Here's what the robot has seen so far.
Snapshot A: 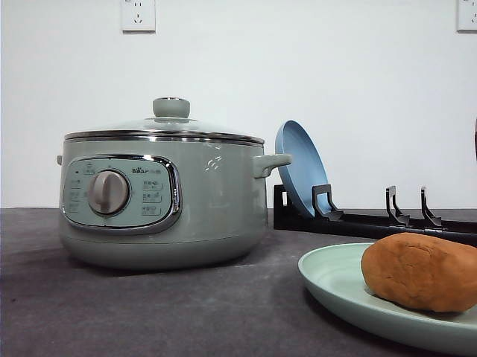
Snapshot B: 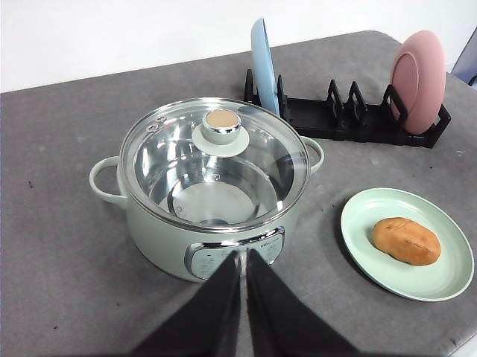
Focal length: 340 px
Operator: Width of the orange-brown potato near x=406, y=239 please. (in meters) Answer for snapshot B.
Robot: 0.062 m
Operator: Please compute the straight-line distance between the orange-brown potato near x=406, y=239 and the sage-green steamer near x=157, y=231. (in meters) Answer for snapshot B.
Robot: 0.351 m
